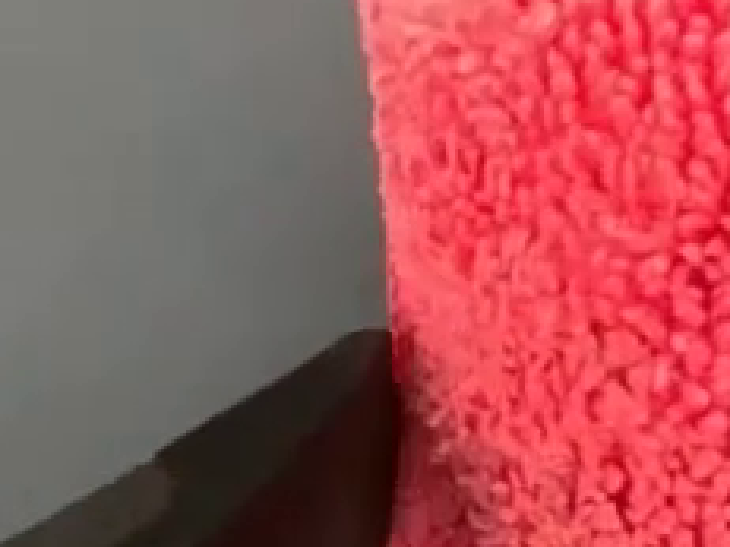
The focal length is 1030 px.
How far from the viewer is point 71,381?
13.2cm

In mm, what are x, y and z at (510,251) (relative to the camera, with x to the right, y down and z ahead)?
(12, -2, 85)

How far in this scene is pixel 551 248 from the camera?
8.3 cm

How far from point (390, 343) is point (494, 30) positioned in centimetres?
3.7

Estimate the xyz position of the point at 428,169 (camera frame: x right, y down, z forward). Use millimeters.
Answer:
(6, -9, 87)

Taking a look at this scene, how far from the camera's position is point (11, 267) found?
130 mm

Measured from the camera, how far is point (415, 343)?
0.311ft

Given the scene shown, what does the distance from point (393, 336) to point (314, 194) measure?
0.03m

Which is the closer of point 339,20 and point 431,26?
point 431,26

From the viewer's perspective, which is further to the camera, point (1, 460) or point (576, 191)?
point (1, 460)

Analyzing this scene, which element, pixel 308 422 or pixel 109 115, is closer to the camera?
pixel 308 422

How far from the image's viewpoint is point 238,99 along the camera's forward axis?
0.12 m

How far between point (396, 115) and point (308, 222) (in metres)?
0.03

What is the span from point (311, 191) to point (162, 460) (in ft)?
0.15

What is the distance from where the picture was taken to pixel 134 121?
0.12m

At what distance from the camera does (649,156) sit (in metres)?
0.08

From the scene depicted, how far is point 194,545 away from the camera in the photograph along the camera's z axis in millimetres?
67

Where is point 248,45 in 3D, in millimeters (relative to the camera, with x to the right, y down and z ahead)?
(-13, -26, 117)

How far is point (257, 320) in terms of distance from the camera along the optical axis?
125 millimetres

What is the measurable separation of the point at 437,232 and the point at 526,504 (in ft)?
0.08

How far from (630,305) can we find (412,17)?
0.03 meters
